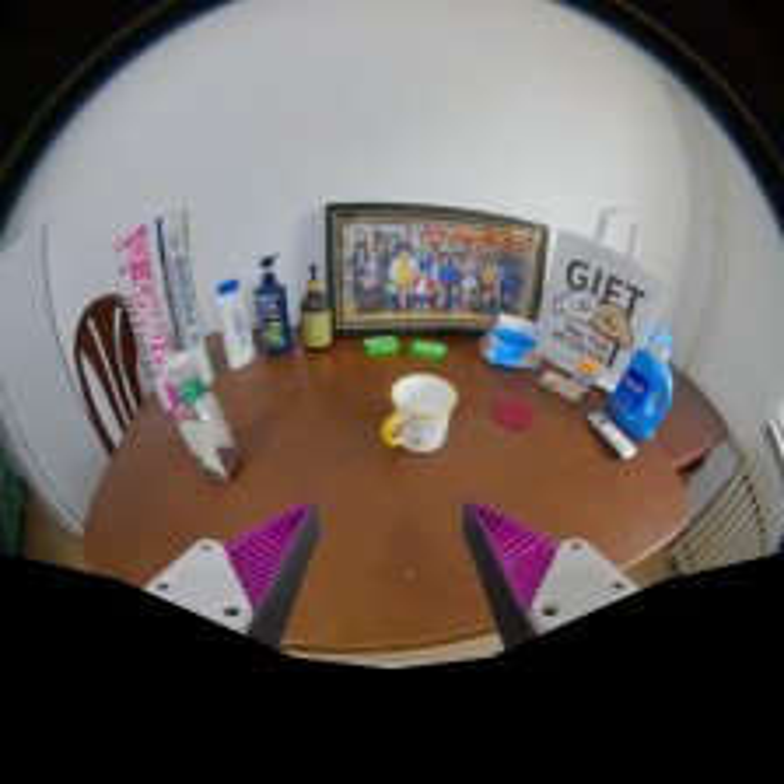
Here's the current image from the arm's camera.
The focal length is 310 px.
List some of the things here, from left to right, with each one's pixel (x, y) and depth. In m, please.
1. clear plastic bottle: [201, 418]; 0.337 m
2. white bottle: [239, 348]; 0.625 m
3. dark blue pump bottle: [271, 299]; 0.604 m
4. green small box: [386, 344]; 0.716 m
5. framed group photo: [393, 267]; 0.714 m
6. green small box: [421, 348]; 0.707 m
7. white mug: [425, 407]; 0.491 m
8. red coaster: [512, 414]; 0.563 m
9. blue tissue pack: [512, 344]; 0.670 m
10. white gift bag: [600, 306]; 0.579 m
11. white remote control: [603, 425]; 0.523 m
12. blue detergent bottle: [642, 400]; 0.486 m

